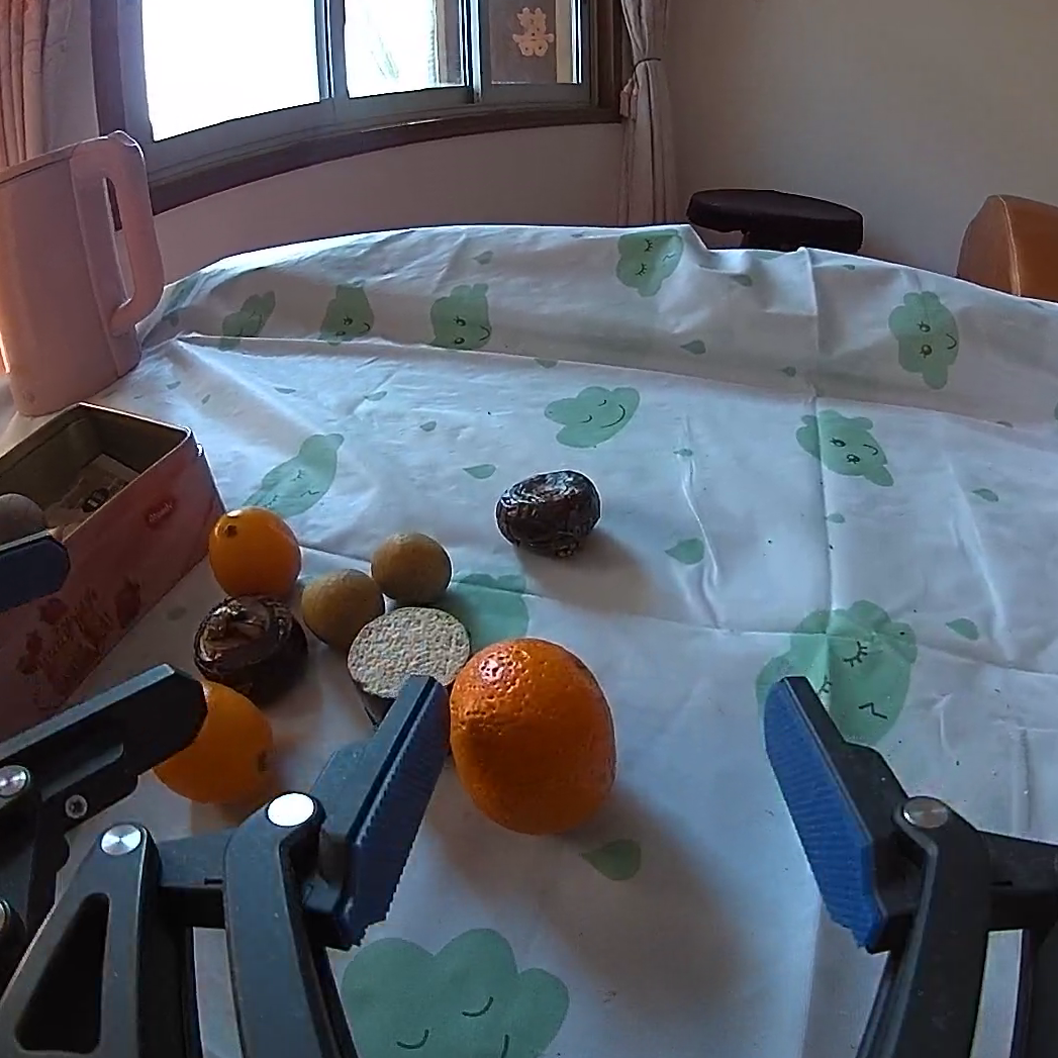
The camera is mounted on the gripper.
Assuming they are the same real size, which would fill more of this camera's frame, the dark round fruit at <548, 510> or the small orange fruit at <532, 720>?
the small orange fruit
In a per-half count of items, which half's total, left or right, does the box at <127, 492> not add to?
right
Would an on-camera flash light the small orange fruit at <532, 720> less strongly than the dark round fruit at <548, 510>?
no
